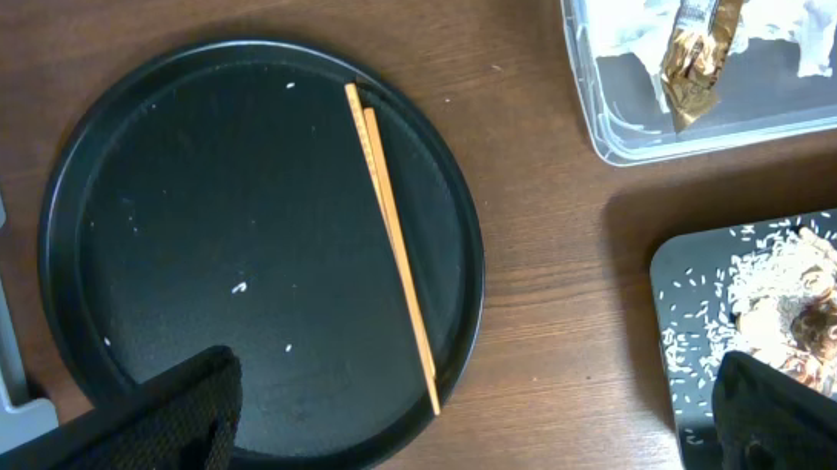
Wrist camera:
What side-to-side motion aligns the claw with the chopstick at [364, 117]?
My estimate is 8.8 centimetres left.
How much further along its pointing direction must the tool tip go to reach the level of the chopstick at [364, 117]?
30.4 centimetres in the pointing direction.
